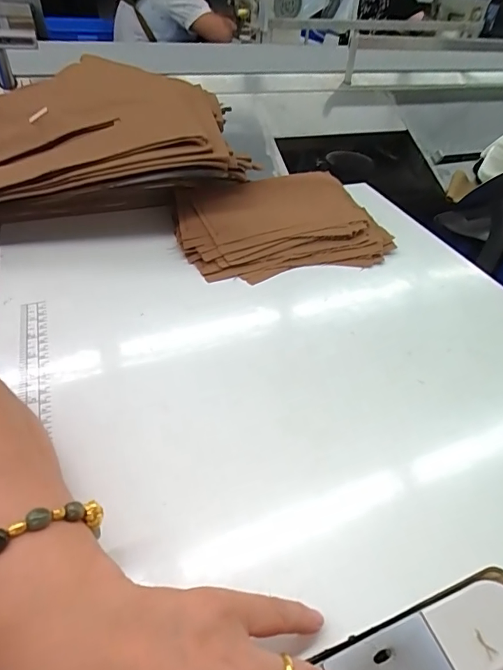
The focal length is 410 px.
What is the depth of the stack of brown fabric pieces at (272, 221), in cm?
51.3
